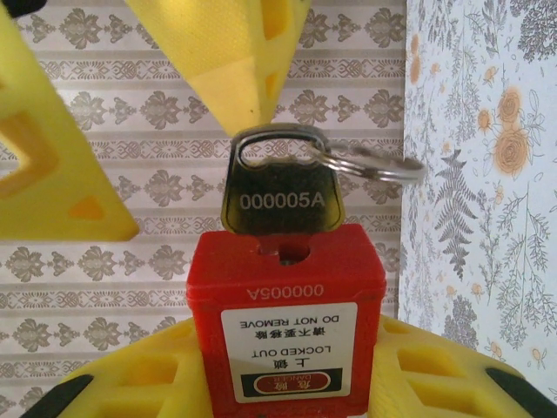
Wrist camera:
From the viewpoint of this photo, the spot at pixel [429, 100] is 48.2 centimetres away.
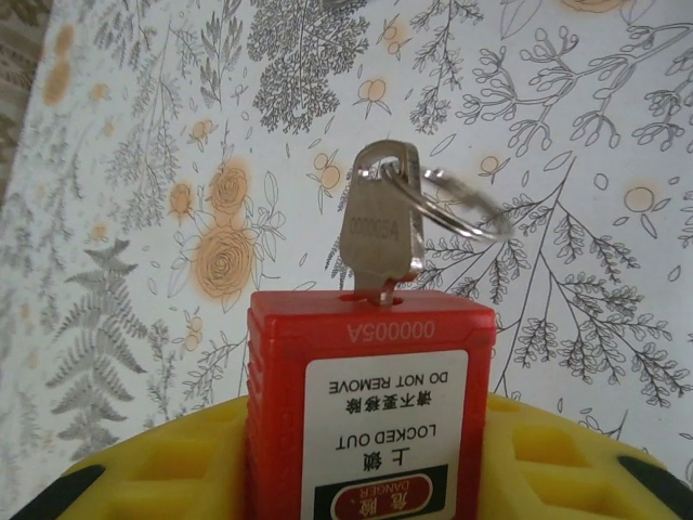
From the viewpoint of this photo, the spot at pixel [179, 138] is 27.0 centimetres away.
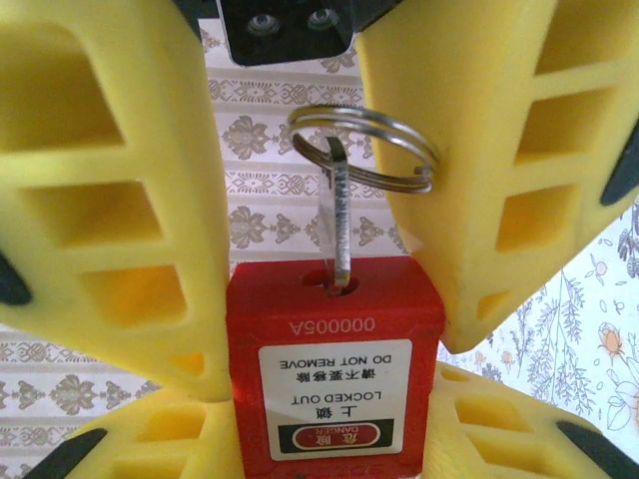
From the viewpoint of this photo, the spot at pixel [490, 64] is 4.0 centimetres away.
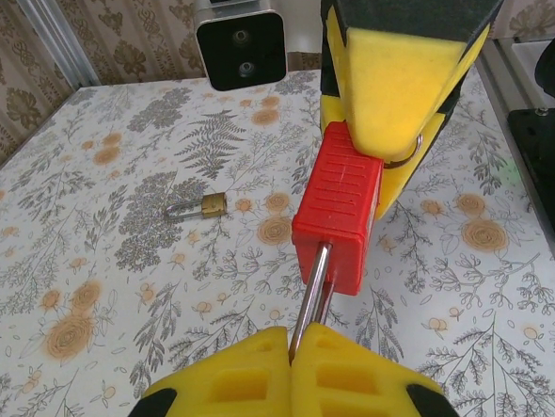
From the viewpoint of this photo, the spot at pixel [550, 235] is 32.9 centimetres away.
